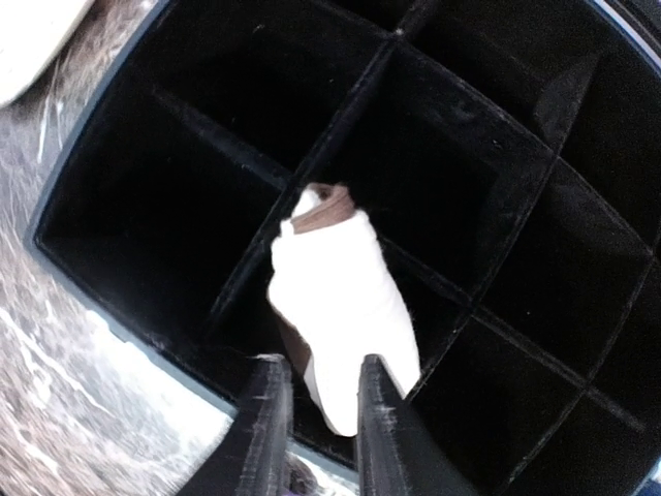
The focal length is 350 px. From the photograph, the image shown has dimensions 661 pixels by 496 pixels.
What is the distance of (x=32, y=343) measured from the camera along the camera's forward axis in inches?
7.79

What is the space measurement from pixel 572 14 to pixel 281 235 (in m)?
0.178

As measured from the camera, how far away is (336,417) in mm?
123

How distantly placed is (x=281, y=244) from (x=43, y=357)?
0.224m

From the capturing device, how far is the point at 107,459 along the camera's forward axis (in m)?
0.200

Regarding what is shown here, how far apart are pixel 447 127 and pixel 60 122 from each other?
0.249 metres

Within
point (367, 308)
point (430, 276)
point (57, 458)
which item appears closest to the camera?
point (367, 308)

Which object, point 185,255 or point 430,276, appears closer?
point 430,276

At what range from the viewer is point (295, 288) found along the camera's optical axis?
0.114 meters

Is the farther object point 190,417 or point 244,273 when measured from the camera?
point 190,417

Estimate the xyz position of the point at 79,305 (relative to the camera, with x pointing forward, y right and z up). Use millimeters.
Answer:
(195, -159, -37)

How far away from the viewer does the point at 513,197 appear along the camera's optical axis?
0.474 feet

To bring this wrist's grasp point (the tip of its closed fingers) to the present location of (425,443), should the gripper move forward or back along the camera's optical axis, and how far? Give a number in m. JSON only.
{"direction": "back", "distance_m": 0.032}

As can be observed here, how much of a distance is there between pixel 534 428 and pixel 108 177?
0.243 metres

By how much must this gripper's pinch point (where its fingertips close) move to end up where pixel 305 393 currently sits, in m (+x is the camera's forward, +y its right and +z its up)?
(0.052, -0.007, -0.027)

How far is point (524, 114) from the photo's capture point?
172 millimetres

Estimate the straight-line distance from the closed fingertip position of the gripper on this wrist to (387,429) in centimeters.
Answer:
3.1

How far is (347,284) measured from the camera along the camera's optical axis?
0.355 ft

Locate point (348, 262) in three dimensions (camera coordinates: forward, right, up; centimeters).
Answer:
(10.6, 0.8, -0.4)

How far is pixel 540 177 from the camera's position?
0.129 metres

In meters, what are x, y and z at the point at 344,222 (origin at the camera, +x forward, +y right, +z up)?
(0.105, 0.007, 0.008)

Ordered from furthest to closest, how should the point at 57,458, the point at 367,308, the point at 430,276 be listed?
the point at 57,458, the point at 430,276, the point at 367,308

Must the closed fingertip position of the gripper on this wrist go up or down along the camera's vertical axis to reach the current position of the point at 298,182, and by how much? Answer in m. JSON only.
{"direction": "up", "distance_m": 0.055}

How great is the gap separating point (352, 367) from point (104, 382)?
0.182 metres

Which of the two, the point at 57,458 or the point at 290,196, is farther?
the point at 57,458

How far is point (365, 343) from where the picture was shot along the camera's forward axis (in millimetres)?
116
